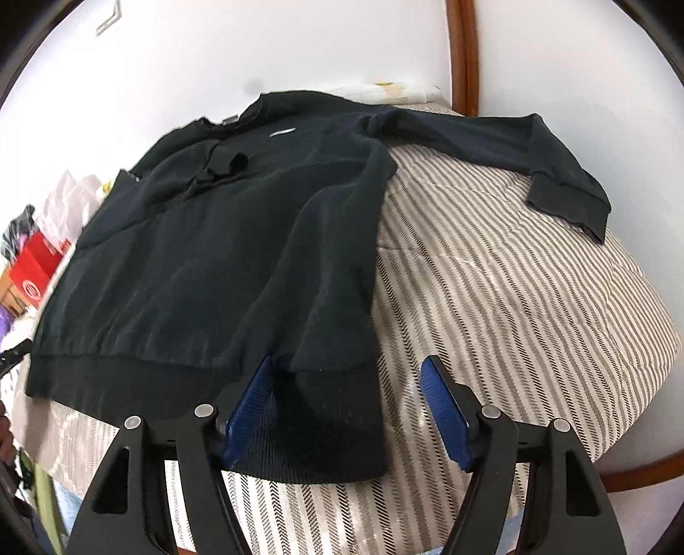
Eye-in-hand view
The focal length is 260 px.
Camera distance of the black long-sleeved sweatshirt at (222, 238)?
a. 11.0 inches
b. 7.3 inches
b

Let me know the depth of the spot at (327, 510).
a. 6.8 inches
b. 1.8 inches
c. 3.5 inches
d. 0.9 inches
c

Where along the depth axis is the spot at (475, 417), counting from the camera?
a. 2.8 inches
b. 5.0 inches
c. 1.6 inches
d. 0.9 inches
a

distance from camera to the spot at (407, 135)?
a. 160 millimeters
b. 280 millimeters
b

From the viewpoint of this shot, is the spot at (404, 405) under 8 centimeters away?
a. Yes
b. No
b

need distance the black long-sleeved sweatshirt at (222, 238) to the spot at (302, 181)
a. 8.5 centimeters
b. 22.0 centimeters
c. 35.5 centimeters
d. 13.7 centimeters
a

